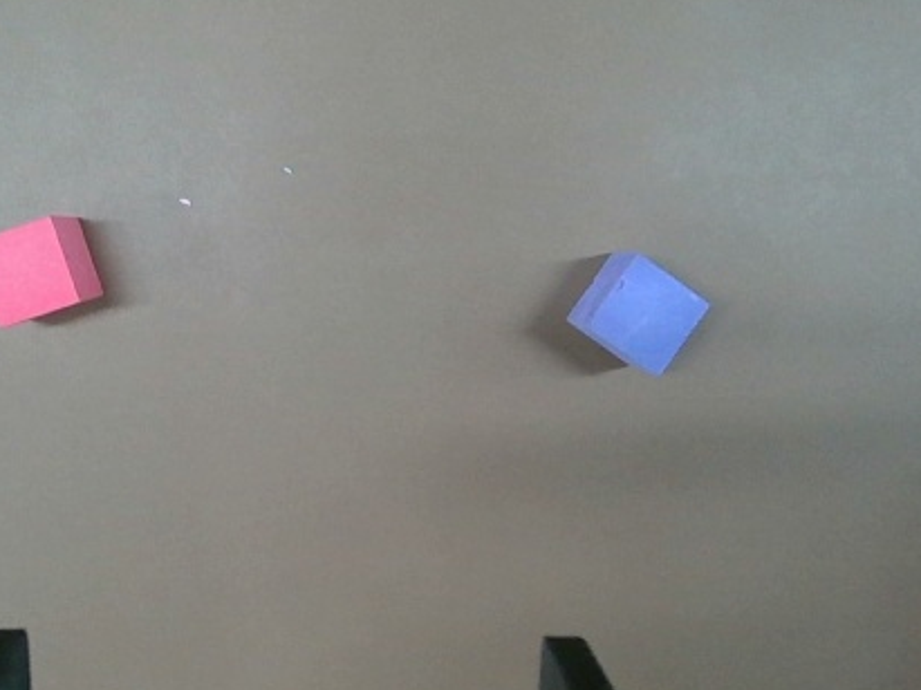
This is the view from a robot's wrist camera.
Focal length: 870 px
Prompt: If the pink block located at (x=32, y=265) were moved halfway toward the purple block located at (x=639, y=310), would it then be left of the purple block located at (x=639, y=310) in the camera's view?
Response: yes

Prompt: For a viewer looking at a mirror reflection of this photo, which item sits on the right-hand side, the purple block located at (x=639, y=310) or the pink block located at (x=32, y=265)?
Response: the pink block

